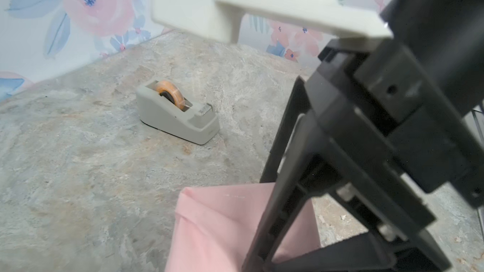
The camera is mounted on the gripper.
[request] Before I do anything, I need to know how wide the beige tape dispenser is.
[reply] about 0.056 m
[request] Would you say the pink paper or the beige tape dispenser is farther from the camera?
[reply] the beige tape dispenser
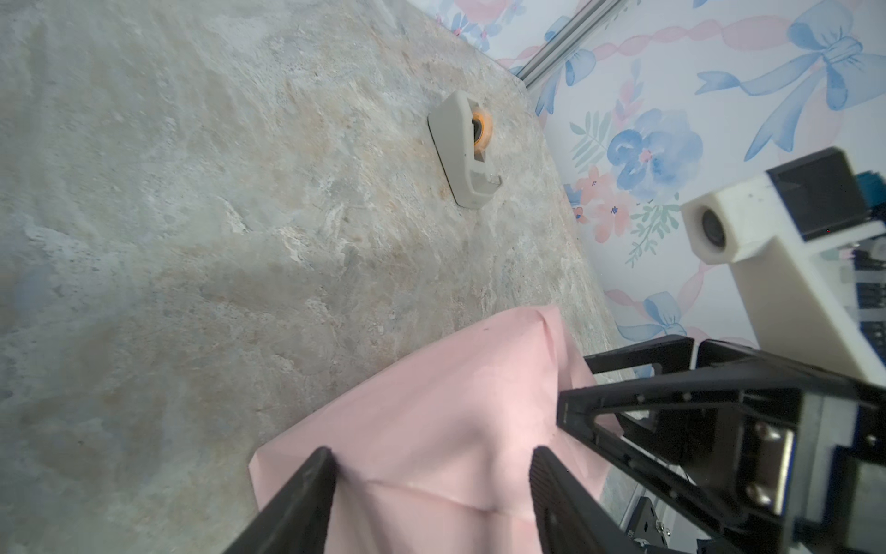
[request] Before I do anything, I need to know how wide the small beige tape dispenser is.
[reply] about 0.061 m
